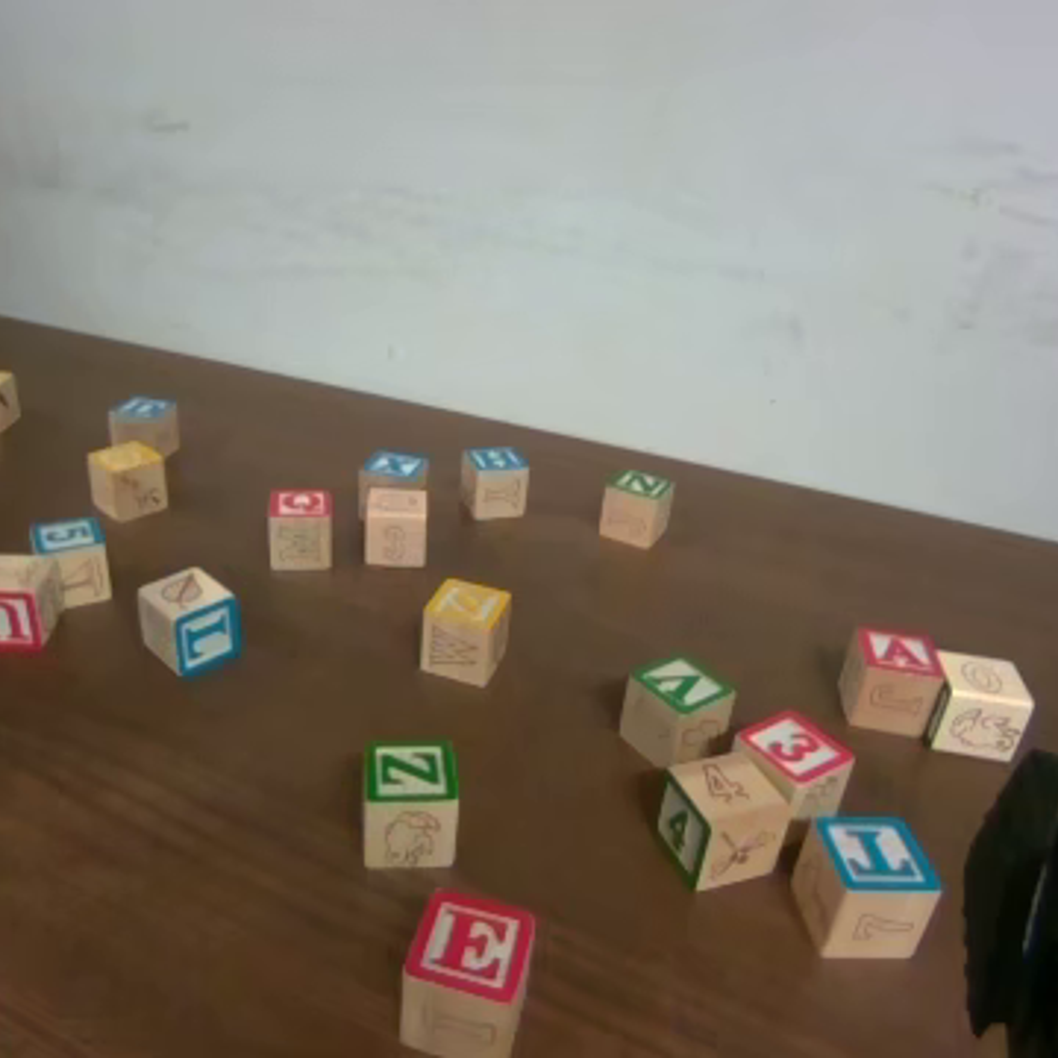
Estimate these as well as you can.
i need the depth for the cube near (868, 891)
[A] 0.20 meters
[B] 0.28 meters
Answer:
B
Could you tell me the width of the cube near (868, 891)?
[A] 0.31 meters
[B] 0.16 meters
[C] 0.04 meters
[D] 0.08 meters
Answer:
C
